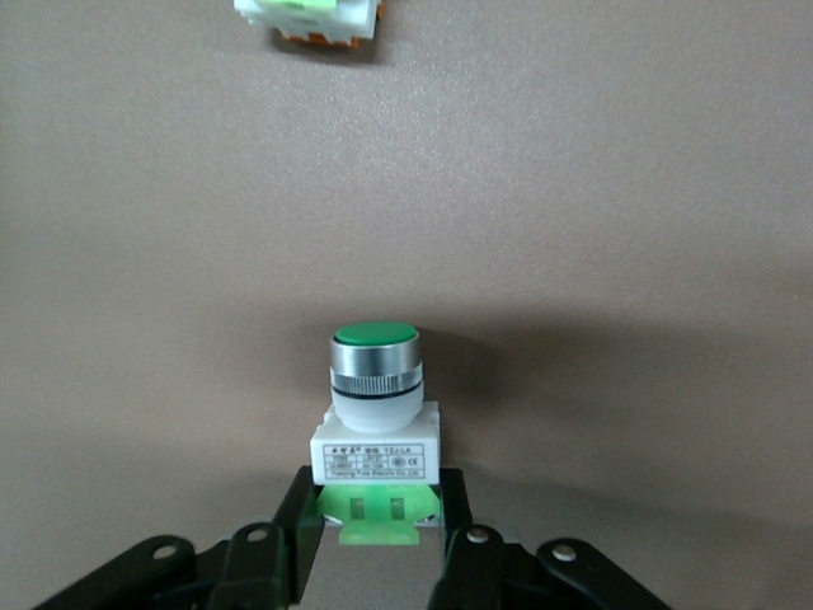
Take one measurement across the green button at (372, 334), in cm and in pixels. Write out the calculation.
Actual size ~ 2.4 cm
Opposite edges: (335, 334), (417, 334)
Size in pixels = 417 - 335 = 82 px
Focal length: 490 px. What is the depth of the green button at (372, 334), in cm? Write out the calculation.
Depth = focal length * actual size / size in pixels = 490 * 2.4 / 82 = 14.3 cm
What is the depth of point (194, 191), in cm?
16.0
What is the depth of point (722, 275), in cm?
15.0
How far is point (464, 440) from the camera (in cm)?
16.7
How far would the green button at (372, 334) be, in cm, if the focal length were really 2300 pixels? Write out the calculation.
Depth = focal length * actual size / size in pixels = 2300 * 2.4 / 82 = 67.3 cm
